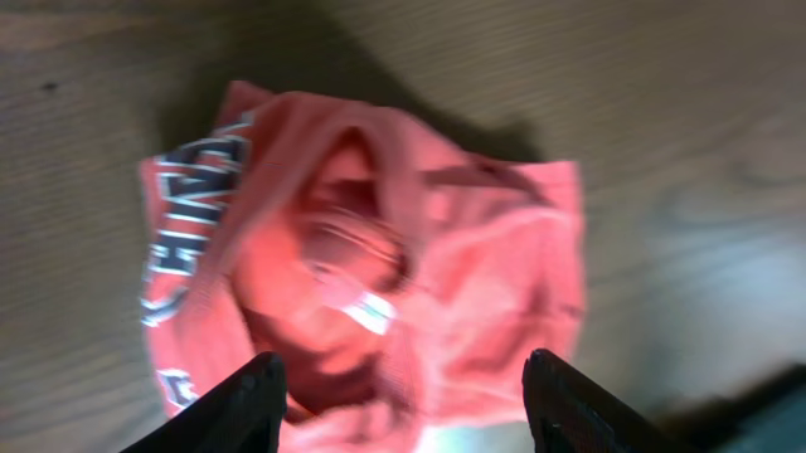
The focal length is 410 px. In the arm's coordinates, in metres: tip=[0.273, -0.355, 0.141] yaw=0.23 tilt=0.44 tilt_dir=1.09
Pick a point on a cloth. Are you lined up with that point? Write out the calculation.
Cloth: at (365, 251)
Going straight down, the gripper lands at: (347, 284)
Gap right in the picture: about 0.007 m
Gap up in the picture: about 0.014 m
Picture right, in the arm's axes = (cos(yaw), sin(yaw)) = (cos(0.23), sin(0.23)) = (0.974, 0.228)
Picture up, in the arm's axes = (-sin(yaw), cos(yaw)) = (-0.228, 0.974)
Move = gap right * picture right + gap up * picture up = 0.007 * (0.974, 0.228) + 0.014 * (-0.228, 0.974) = (0.004, 0.015) m
Goal = tip + move = (0.273, -0.355) + (0.004, 0.015) = (0.277, -0.340) m
Distance to move = sqrt(0.004^2 + 0.015^2) = 0.016 m
Lined up (within 0.02 m)? 0.016 < 0.02, so yes
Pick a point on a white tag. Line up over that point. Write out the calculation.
White tag: at (373, 312)
Going straight down, the gripper lands at: (347, 284)
Gap right in the picture: about 0.012 m
Gap up in the picture: about -0.016 m
Picture right, in the arm's axes = (cos(yaw), sin(yaw)) = (cos(0.23), sin(0.23)) = (0.974, 0.228)
Picture up, in the arm's axes = (-sin(yaw), cos(yaw)) = (-0.228, 0.974)
Move = gap right * picture right + gap up * picture up = 0.012 * (0.974, 0.228) + (-0.016) * (-0.228, 0.974) = (0.015, -0.013) m
Goal = tip + move = (0.273, -0.355) + (0.015, -0.013) = (0.288, -0.368) m
Distance to move = sqrt(0.015^2 + (-0.013)^2) = 0.01985 m
Lined up before moving (within 0.02 m)? 0.01985 < 0.02, so yes
